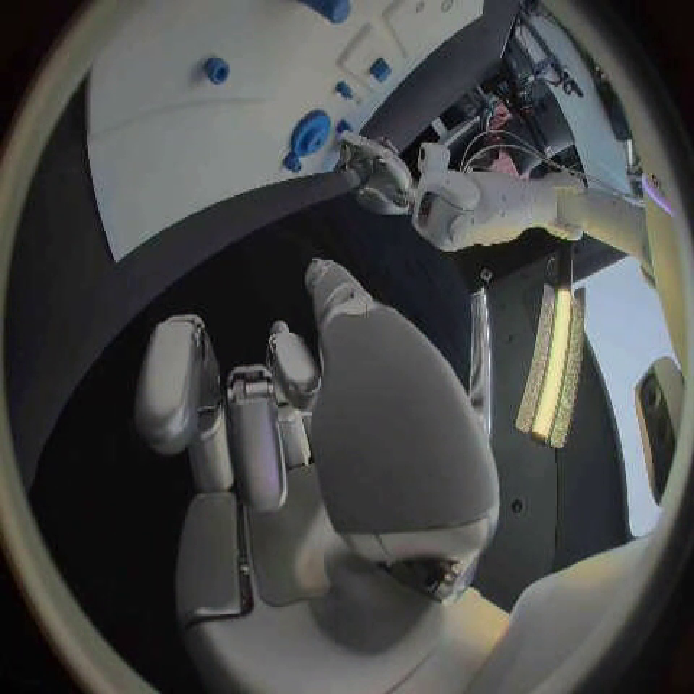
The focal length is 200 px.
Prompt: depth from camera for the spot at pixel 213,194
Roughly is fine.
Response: 17cm

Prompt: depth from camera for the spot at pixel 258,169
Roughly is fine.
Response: 20cm

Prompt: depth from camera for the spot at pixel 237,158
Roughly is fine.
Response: 15cm

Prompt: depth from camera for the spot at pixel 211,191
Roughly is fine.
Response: 16cm

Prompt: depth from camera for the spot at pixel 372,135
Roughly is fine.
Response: 33cm

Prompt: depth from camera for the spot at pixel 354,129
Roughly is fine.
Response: 26cm

